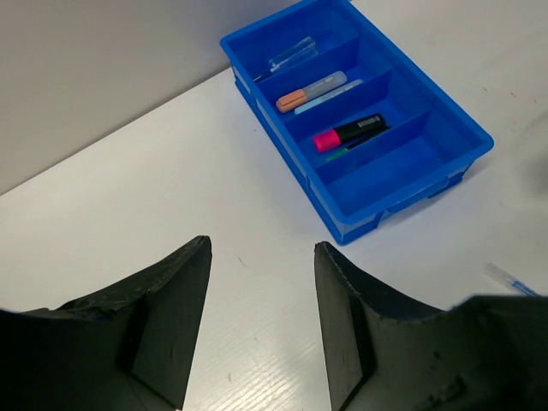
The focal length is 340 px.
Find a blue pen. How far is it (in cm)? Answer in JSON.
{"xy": [493, 271], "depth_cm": 38.8}
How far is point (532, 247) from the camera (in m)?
0.393
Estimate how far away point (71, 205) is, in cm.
50.3
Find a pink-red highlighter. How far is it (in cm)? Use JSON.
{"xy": [331, 139], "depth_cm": 46.9}
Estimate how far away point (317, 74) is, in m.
0.515
